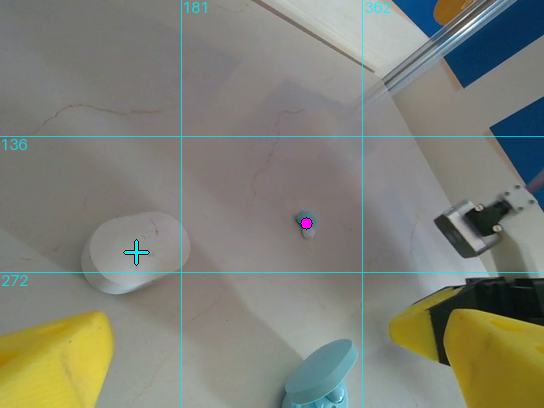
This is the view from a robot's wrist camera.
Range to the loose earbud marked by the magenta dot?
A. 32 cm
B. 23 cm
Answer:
A
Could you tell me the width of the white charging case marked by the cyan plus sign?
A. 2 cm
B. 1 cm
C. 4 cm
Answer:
C
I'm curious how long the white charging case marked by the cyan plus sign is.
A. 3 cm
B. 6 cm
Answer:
B
